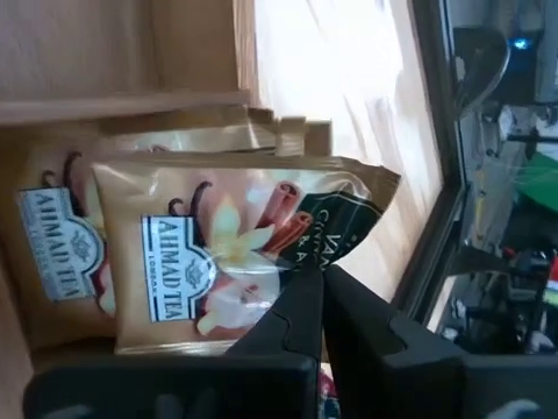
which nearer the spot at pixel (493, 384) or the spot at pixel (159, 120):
spot at pixel (493, 384)
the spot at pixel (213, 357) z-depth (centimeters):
4
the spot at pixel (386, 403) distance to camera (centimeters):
6
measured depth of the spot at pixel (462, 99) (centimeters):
33
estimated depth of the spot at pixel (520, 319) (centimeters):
350
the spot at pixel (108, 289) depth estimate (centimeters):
11
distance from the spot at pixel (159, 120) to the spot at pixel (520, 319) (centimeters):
425
